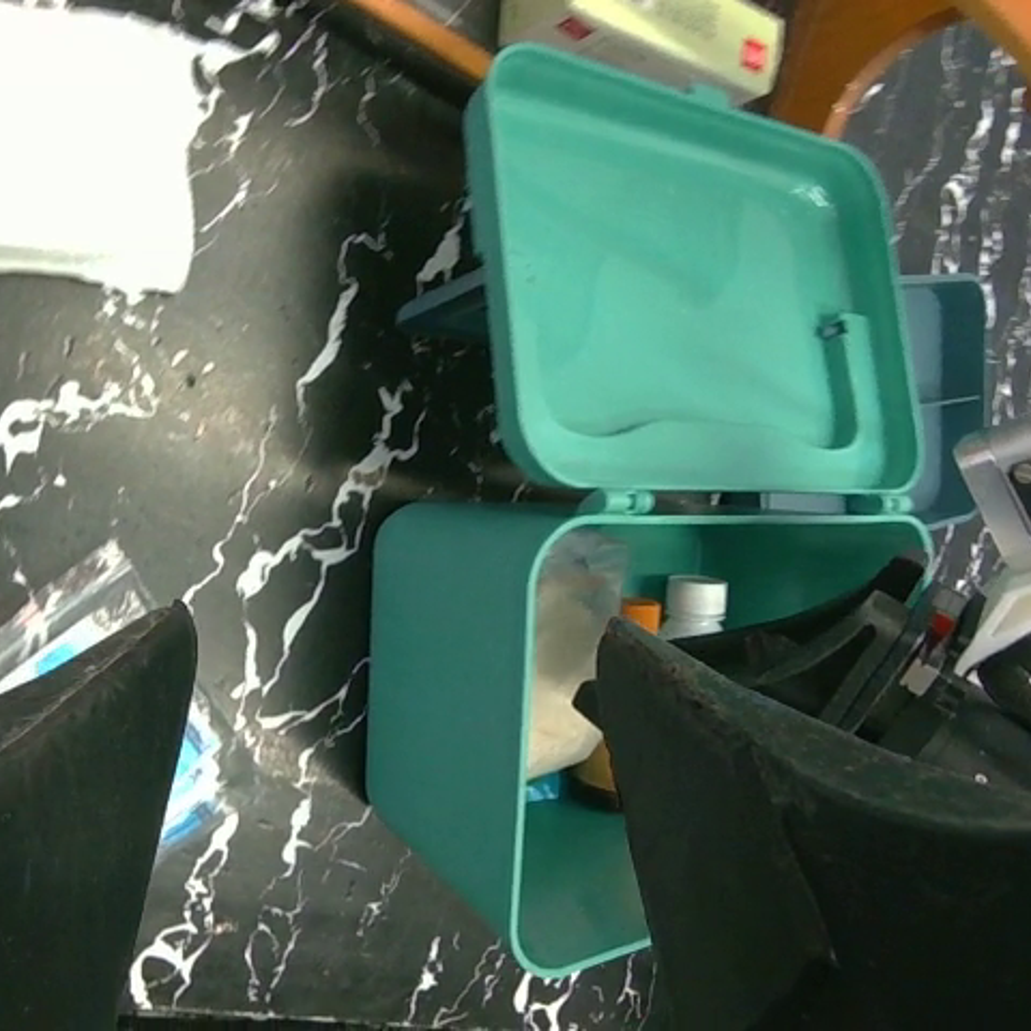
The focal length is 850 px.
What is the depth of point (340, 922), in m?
0.384
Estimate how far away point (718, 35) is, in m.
0.358
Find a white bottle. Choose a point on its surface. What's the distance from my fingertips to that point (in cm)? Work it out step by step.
Where the fingertips would meet: at (391, 629), depth ≈ 14.9 cm
White bottle: at (696, 600), depth ≈ 41.9 cm
Forward = object depth − fingertip depth = 41.9 − 14.9 = 27.0 cm
Right of the fingertips ≈ 14.9 cm
Down from the fingertips ≈ 2.0 cm
Straight-line distance = √(forward² + right² + down²) = √(27.0² + 14.9² + 2.0²) = 30.9 cm
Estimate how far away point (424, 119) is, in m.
0.365
